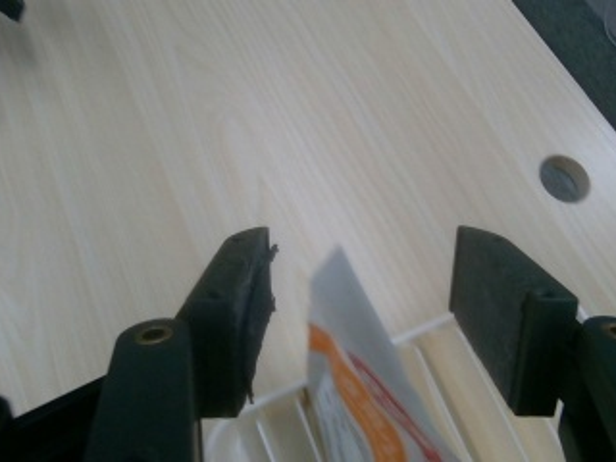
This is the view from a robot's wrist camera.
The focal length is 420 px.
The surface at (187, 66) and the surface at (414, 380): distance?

They're about 33.1 centimeters apart.

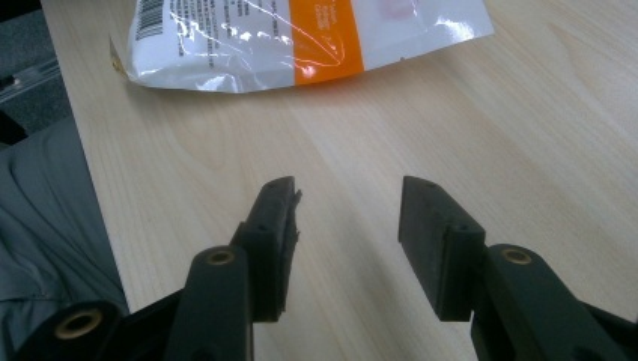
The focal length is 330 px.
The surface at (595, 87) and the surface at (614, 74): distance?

They're about 1.3 centimeters apart.

